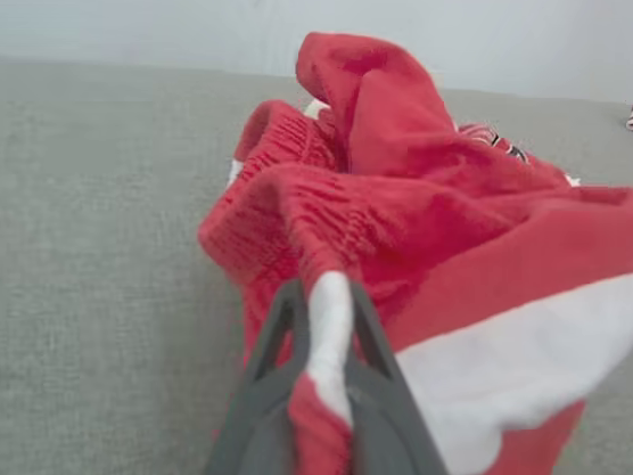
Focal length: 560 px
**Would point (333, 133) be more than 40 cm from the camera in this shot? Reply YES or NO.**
NO

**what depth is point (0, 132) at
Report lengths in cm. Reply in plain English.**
Measured from the camera, point (0, 132) is 26.4 cm away.

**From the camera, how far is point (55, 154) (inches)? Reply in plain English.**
The distance from the camera to point (55, 154) is 10.2 in.

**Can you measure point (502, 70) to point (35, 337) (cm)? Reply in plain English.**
The 3D distance between point (502, 70) and point (35, 337) comes to 68.4 cm.

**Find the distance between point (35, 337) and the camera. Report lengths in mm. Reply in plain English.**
Point (35, 337) lies at roughly 182 mm from the camera.

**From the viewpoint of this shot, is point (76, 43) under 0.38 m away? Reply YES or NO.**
NO

